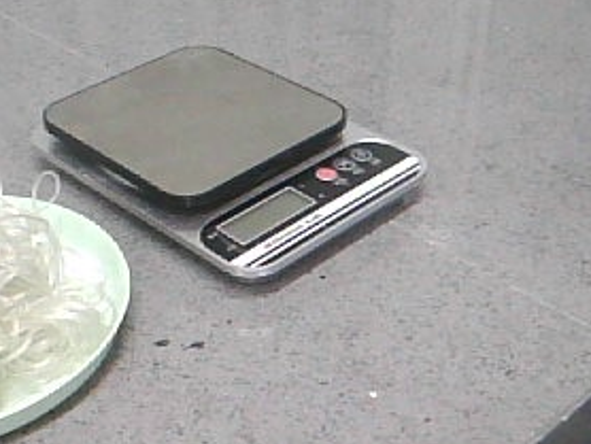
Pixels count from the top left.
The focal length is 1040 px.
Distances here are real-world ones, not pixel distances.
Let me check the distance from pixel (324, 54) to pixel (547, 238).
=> Roughly 0.255 metres
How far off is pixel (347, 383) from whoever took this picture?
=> Roughly 0.474 metres
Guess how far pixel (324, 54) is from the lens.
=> Roughly 0.753 metres
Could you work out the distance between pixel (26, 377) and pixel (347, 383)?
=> Roughly 0.144 metres
